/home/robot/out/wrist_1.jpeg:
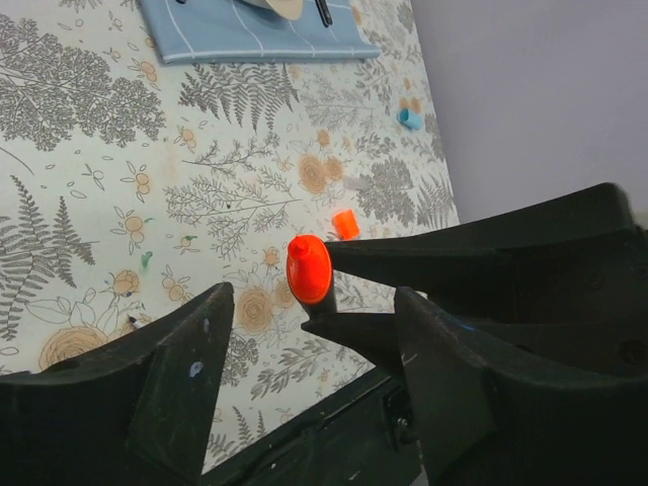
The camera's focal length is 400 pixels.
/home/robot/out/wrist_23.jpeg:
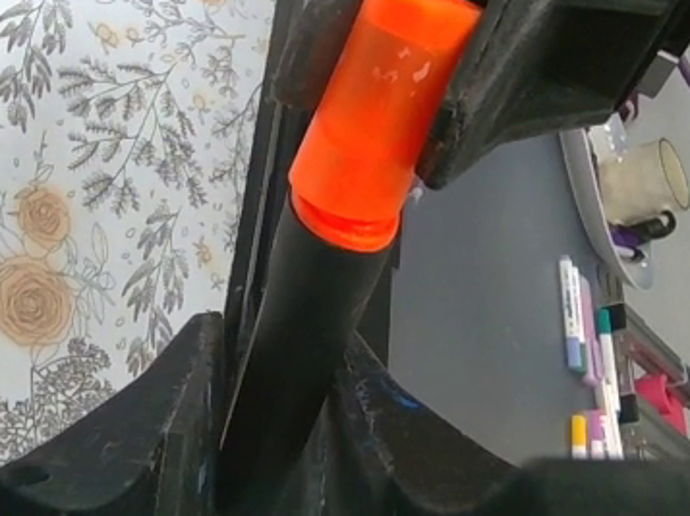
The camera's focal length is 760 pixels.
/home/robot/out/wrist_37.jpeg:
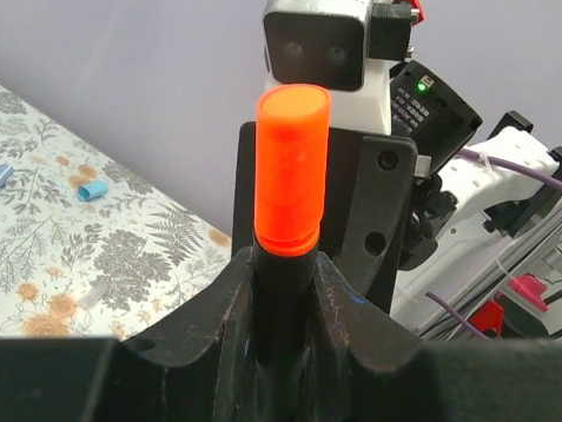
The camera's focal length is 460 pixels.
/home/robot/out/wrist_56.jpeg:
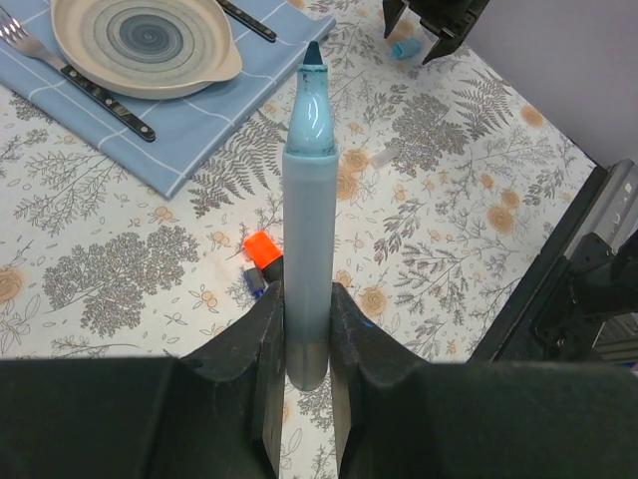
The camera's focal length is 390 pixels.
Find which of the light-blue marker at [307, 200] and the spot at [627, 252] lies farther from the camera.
spot at [627, 252]
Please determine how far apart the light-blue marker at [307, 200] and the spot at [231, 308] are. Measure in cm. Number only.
28.2
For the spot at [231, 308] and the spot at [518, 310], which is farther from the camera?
spot at [518, 310]
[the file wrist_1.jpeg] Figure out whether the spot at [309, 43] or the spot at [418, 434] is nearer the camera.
spot at [418, 434]
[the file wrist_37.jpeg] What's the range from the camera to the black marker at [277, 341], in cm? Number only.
12.4
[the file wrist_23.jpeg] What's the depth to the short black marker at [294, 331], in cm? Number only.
11.0
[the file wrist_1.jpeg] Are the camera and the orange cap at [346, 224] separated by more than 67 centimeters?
No.
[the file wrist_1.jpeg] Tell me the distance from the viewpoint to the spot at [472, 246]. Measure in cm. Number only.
16.2
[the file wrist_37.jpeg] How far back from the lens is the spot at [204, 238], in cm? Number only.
77.8
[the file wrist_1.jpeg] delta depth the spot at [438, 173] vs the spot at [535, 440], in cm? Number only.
63.1
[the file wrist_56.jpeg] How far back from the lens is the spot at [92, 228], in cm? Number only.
35.5
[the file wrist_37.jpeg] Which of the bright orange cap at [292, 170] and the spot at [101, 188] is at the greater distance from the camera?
spot at [101, 188]
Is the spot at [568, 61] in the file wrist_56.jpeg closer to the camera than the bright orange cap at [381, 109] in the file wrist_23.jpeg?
No.
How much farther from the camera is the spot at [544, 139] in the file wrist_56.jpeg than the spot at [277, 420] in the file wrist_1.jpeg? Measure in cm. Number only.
22.8
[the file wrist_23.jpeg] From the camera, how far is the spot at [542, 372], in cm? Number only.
70.8
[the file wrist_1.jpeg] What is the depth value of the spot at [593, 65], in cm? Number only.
60.1
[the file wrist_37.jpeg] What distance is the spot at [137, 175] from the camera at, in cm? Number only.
85.4
